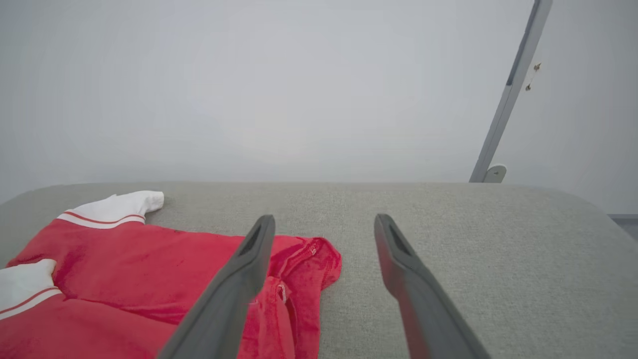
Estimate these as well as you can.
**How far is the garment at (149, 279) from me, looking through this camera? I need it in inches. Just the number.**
10.2

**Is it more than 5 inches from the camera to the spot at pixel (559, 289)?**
yes

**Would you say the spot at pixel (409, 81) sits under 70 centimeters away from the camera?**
yes

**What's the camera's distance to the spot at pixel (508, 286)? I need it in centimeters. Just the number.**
23.8

